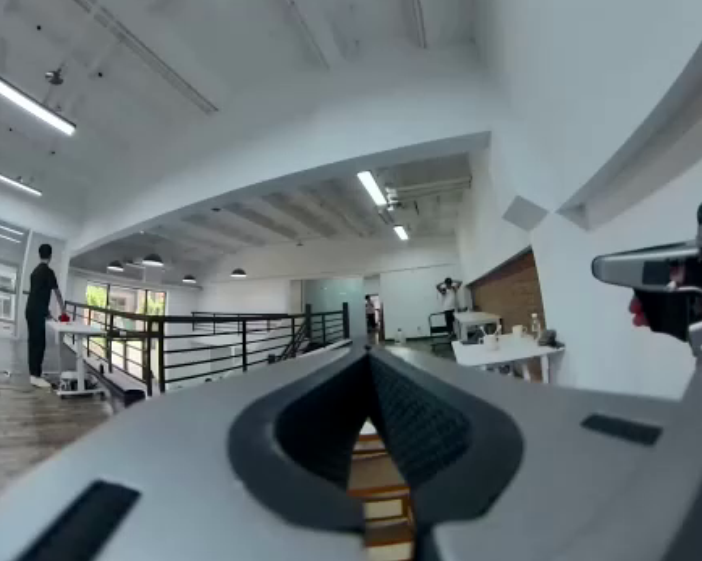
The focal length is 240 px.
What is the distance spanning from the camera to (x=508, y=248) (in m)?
2.064

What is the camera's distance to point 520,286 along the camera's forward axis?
2.331m

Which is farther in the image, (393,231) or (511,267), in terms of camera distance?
(393,231)

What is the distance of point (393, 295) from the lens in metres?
6.608

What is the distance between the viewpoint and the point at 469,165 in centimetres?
302.8

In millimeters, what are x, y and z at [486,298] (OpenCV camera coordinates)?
(2544, 415, 4308)

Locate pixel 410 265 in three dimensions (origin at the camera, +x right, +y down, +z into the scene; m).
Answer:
(1.577, -0.365, 6.433)

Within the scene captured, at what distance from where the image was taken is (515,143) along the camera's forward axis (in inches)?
44.49

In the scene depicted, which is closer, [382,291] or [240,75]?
[240,75]

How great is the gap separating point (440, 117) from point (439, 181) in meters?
2.030

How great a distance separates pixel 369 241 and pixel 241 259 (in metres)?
4.268

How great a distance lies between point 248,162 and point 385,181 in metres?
2.731

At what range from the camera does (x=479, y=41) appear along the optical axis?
1186 millimetres

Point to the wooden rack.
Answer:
[384, 492]

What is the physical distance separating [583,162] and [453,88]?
3.880 feet

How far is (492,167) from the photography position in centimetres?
143.2

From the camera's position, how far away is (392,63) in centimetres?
153.9

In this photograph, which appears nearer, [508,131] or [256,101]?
[508,131]
